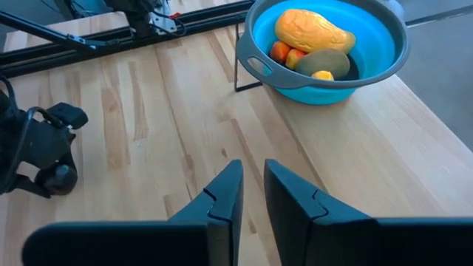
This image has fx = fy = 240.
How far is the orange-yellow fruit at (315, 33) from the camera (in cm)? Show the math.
True size ≈ 11.5 cm
Edges: (278, 20), (352, 47)
Size in the image = √((352 - 278)² + (47 - 20)²) = 79 px
Distance = focal length × true size / size in the image = 240 × 11.5 / 79 = 34.9 cm
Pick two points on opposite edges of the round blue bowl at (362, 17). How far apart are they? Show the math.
True size ≈ 19.7 cm
Edges: (236, 52), (408, 52)
Size in the image = 408 - 236 = 172 px
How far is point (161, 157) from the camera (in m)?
0.460
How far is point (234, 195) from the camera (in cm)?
7.2
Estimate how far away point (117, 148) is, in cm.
47.0
